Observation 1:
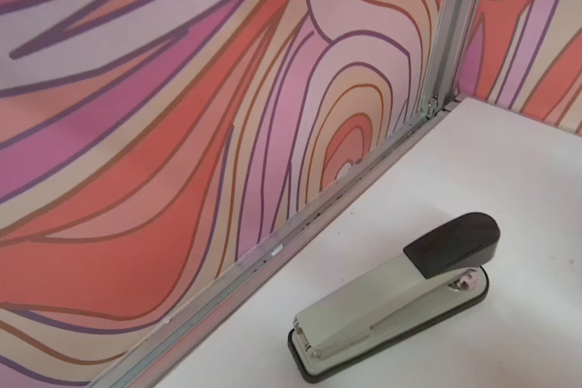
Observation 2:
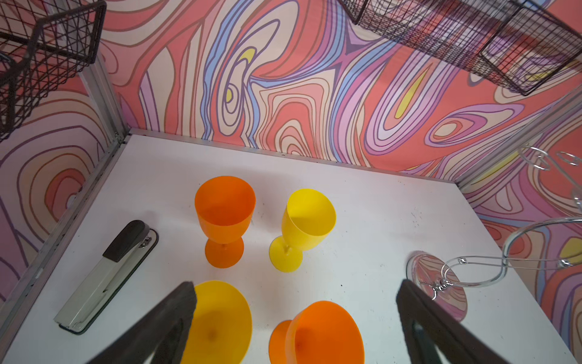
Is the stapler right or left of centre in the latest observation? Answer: left
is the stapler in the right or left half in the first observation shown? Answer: right
